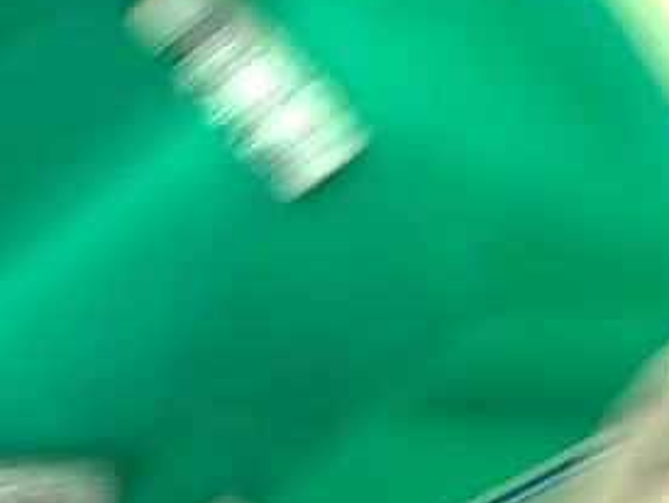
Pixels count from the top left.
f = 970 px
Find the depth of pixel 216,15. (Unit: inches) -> 7.7 inches.
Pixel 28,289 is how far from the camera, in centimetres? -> 18.3 centimetres.
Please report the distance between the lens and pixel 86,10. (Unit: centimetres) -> 17.7 centimetres.
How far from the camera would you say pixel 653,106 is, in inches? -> 7.0 inches.
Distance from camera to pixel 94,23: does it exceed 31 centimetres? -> No.
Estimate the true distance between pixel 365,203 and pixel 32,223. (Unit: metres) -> 0.072 metres.
